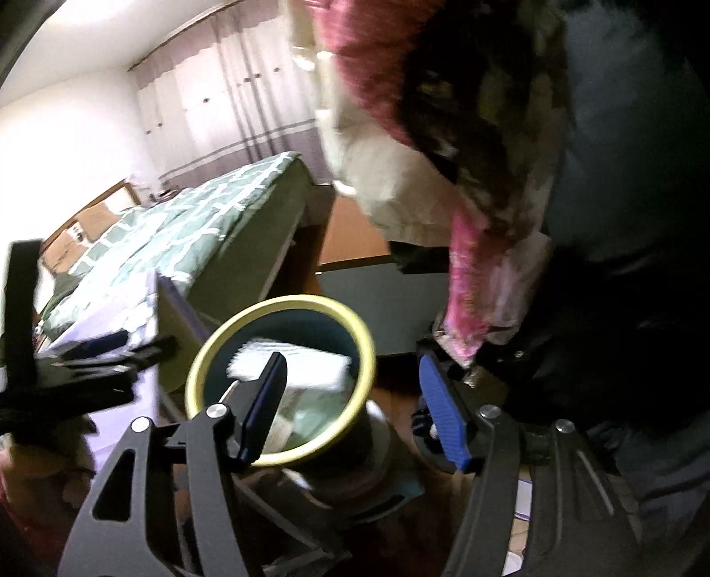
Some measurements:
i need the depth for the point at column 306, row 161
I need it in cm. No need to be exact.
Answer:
268 centimetres
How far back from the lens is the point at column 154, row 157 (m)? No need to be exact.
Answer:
2.55 metres
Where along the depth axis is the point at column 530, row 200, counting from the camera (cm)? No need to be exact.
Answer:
13 centimetres
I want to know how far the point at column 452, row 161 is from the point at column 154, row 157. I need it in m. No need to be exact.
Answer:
3.94 metres
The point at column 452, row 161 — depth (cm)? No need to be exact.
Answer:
15 centimetres
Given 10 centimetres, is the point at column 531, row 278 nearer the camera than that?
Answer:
No
